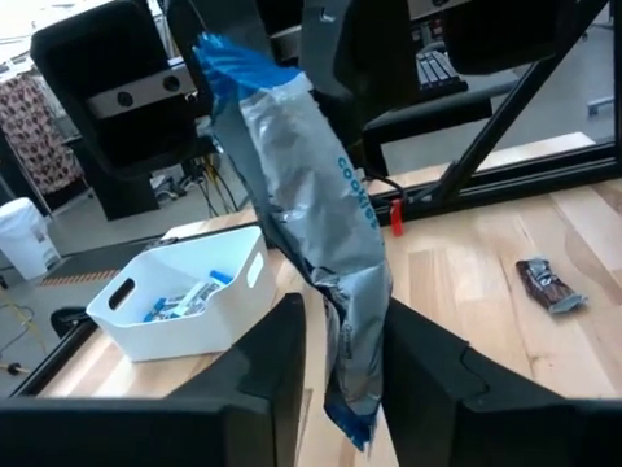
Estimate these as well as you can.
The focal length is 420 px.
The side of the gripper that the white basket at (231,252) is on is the left.
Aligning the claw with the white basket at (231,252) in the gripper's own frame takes 0.099 m left and 0.148 m down.
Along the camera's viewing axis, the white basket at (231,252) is 0.542 m out.
